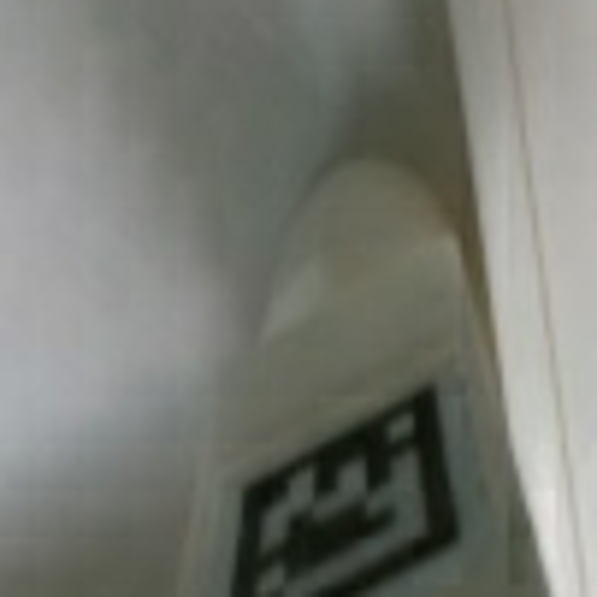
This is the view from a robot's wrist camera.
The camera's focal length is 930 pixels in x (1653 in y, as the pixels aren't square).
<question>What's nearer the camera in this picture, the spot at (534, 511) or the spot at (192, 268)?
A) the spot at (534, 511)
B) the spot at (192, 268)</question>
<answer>A)</answer>
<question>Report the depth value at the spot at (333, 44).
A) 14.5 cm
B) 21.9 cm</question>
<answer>A)</answer>
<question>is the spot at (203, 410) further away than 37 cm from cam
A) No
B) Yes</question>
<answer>A)</answer>
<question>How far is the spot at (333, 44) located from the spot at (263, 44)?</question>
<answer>1.1 cm</answer>
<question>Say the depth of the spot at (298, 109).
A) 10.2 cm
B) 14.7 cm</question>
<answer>B)</answer>
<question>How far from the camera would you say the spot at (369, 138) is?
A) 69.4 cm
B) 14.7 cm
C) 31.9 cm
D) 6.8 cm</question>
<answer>B)</answer>
